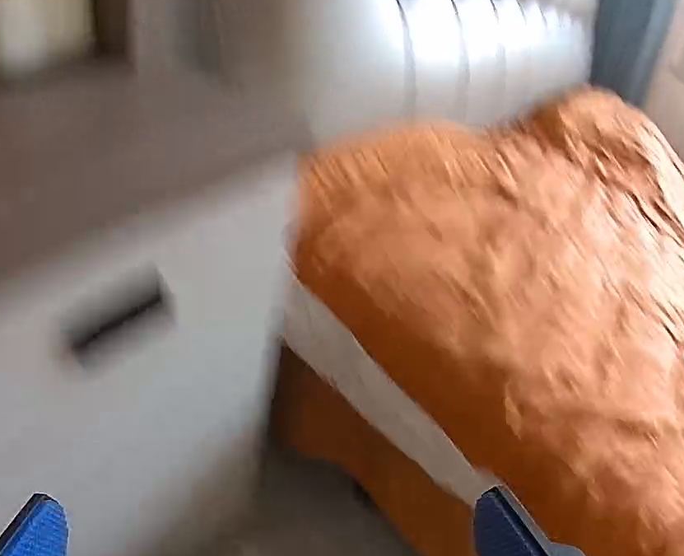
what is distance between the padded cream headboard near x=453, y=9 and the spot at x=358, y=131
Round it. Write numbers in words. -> Thirty-four centimetres.
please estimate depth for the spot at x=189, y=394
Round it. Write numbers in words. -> Forty-three centimetres.
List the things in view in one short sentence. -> A bed with an orange cover, a pale padded headboard, a white cabinet with a dark handle slot, and two blue gripper tips are in view.
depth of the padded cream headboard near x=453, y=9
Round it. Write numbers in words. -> Eighty-two centimetres.
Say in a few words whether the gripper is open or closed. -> The gripper is open.
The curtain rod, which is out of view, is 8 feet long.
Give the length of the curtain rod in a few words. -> 8 feet
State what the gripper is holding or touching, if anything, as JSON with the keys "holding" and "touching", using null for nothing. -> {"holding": null, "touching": null}
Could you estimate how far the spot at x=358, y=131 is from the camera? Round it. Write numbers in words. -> Seventy-four centimetres.
